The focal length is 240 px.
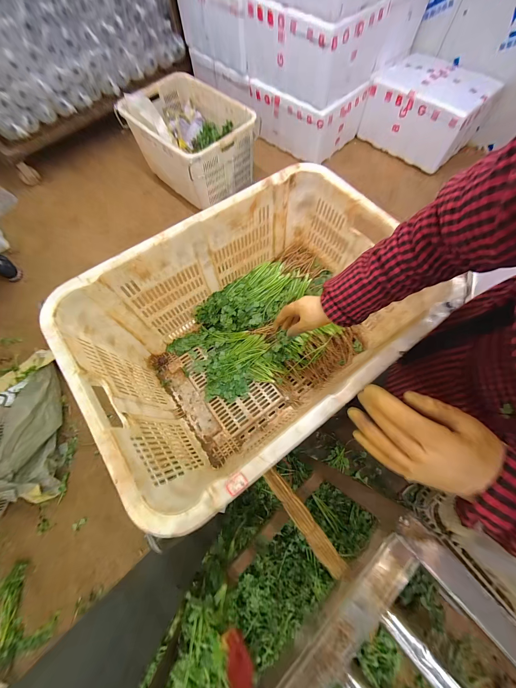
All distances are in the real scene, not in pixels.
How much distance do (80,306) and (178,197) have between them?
1.510 meters

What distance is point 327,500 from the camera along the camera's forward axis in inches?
35.44

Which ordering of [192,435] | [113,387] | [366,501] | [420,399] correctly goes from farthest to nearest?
[192,435] → [113,387] → [366,501] → [420,399]

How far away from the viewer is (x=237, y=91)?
6.278ft

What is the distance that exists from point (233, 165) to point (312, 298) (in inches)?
53.24

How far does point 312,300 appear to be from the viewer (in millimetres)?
505

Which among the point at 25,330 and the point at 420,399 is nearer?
the point at 420,399

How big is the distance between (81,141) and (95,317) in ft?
6.746

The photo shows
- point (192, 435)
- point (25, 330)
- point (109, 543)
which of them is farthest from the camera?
point (25, 330)

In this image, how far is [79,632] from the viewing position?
26.4cm

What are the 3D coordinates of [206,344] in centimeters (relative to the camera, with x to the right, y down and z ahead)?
(-16.6, 0.2, 78.4)

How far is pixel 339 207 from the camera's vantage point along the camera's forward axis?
584 millimetres

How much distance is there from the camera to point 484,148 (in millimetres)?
1762

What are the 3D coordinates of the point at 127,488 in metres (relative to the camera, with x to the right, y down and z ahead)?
(-0.178, 0.197, 0.333)

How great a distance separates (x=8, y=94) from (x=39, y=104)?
13.3 centimetres

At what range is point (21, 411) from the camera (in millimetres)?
930

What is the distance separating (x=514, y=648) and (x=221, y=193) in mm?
1841

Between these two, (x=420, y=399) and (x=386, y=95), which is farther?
(x=386, y=95)

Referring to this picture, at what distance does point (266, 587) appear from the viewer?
77.3cm

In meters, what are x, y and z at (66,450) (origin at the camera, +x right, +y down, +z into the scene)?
(-0.806, 0.449, 1.020)

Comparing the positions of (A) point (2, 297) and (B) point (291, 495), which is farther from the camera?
(A) point (2, 297)

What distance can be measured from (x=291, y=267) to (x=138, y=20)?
7.619 feet

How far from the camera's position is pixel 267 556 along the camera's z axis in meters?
0.800
